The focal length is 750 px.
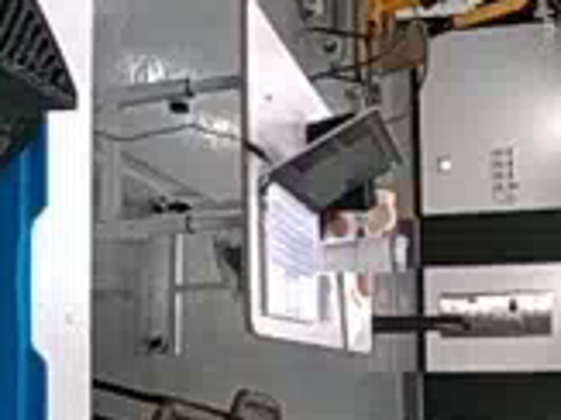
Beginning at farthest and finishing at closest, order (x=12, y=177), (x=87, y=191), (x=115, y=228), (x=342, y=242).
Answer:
(x=342, y=242) > (x=115, y=228) > (x=87, y=191) > (x=12, y=177)

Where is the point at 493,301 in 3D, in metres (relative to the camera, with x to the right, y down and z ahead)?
(2.542, 1.088, 8.680)

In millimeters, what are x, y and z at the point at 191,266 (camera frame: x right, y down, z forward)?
(-320, 212, 2746)

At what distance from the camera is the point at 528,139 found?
8426 millimetres

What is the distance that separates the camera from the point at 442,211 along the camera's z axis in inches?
343.10

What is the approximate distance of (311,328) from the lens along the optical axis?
158.9cm

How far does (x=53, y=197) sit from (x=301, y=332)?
965 millimetres

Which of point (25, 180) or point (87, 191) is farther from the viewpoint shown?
point (87, 191)

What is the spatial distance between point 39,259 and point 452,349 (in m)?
8.932

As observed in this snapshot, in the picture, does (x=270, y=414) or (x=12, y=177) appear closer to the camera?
(x=12, y=177)

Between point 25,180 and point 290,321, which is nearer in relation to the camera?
point 25,180

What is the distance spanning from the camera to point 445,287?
877.4cm

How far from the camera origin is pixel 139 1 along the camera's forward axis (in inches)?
105.72

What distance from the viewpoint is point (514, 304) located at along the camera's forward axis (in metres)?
8.627

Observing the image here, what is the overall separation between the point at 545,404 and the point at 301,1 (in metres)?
6.277

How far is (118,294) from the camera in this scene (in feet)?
7.457

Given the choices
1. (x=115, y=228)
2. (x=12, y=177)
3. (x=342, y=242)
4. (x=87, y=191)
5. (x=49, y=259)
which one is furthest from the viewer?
(x=342, y=242)

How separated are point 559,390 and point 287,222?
8.318 m

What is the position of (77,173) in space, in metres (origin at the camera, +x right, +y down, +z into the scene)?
(-0.166, -0.028, 0.638)

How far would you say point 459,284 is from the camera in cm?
873.8

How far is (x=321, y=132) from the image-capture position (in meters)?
1.697

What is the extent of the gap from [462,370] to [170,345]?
7.219 m

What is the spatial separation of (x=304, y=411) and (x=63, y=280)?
4062mm
